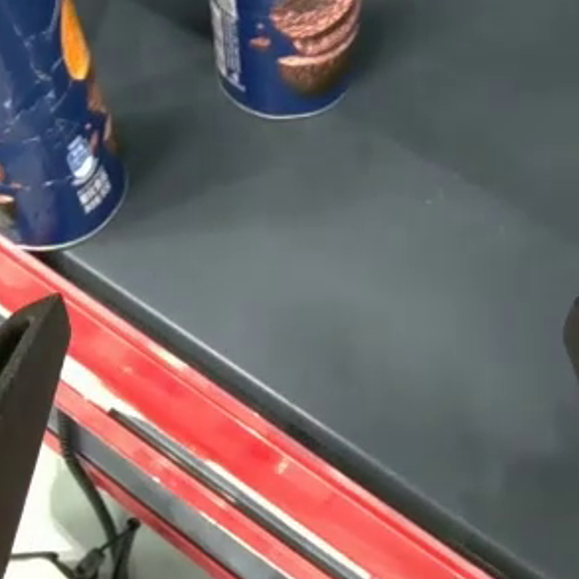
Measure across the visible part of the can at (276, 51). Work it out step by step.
True size ≈ 5.1 cm
Edges: (216, 51), (348, 51)
Size in pixels = 348 − 216 = 132 px
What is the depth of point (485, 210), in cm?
25.4
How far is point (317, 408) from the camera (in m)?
0.22
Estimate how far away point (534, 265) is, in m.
0.24
